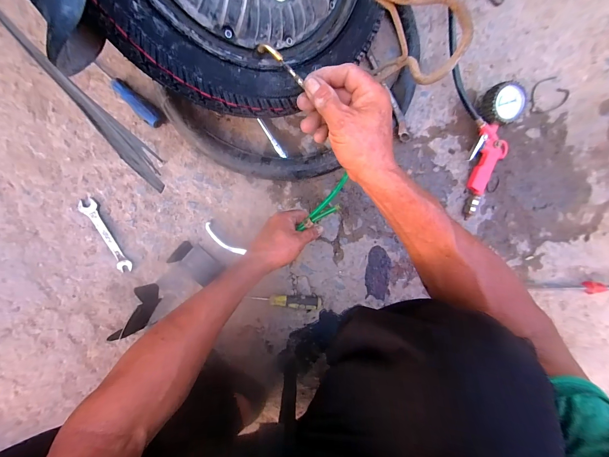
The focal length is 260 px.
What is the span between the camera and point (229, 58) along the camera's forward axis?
0.899 ft

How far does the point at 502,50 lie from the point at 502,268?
461 millimetres

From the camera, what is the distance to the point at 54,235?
1.674 feet

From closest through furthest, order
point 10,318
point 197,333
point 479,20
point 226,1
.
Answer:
point 226,1
point 197,333
point 479,20
point 10,318

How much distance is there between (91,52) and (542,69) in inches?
28.33

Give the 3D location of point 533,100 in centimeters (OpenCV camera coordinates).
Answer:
(44.3, -24.8, 50.9)

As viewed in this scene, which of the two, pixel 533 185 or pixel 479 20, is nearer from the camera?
pixel 479 20

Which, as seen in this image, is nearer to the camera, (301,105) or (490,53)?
(301,105)

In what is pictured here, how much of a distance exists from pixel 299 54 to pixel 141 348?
1.228ft

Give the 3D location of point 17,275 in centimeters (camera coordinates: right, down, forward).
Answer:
(-56.7, 9.3, 51.9)

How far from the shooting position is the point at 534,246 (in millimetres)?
553

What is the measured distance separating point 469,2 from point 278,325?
712mm

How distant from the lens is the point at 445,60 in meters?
0.48

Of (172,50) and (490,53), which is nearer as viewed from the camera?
(172,50)

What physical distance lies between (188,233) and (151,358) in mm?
279

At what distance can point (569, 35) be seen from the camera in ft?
1.62

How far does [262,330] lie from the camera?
547 mm

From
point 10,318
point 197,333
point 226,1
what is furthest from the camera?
point 10,318

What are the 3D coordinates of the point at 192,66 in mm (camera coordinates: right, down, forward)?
(-112, -163, 264)

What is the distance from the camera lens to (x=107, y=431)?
23.3 cm

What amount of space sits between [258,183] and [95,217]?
1.038ft

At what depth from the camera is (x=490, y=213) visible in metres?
0.54

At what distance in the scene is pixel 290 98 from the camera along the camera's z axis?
1.022ft
